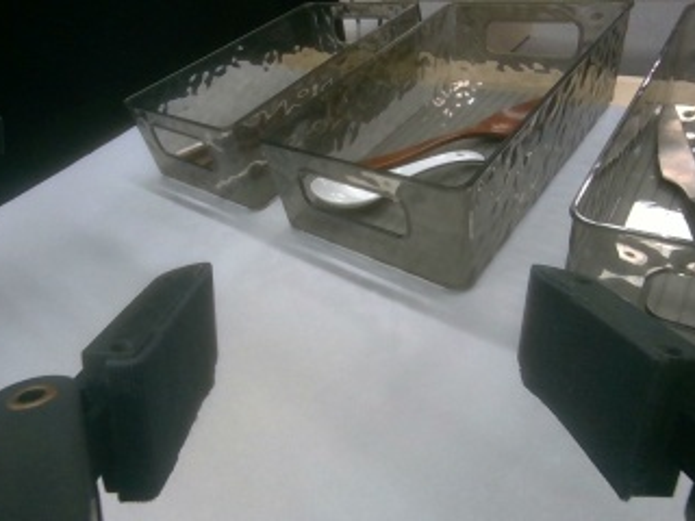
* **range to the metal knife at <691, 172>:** 31.3 cm
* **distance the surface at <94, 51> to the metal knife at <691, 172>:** 62.5 cm
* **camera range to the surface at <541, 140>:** 29.3 cm
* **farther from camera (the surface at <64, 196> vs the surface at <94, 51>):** The surface at <94, 51>
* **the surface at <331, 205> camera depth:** 33.4 cm
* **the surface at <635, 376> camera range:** 6.9 cm
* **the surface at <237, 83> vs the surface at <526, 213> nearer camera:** The surface at <526, 213>
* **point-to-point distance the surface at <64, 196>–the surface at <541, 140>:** 44.2 cm
